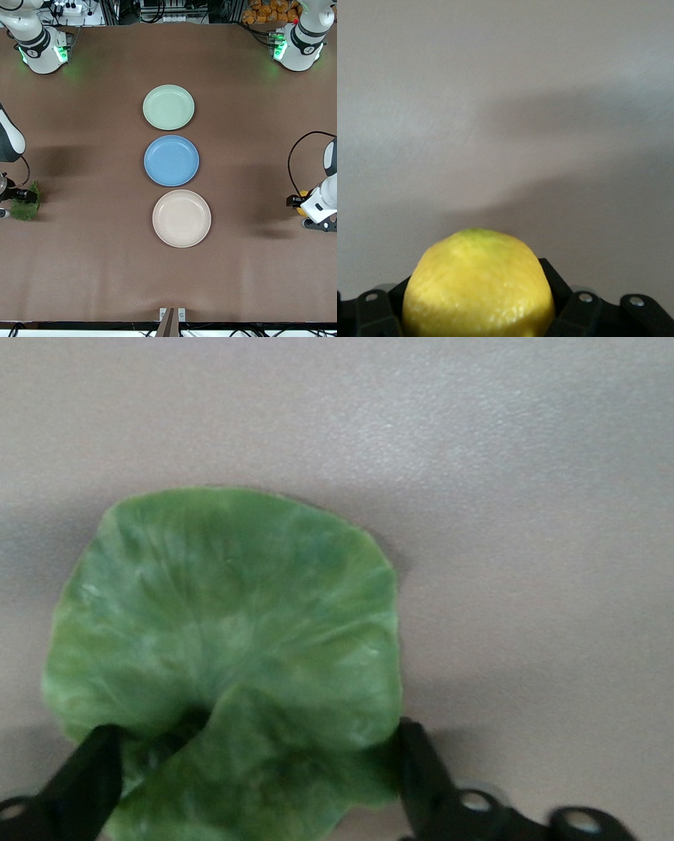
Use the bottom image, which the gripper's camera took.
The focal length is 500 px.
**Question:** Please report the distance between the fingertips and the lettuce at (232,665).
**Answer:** 4.1 cm

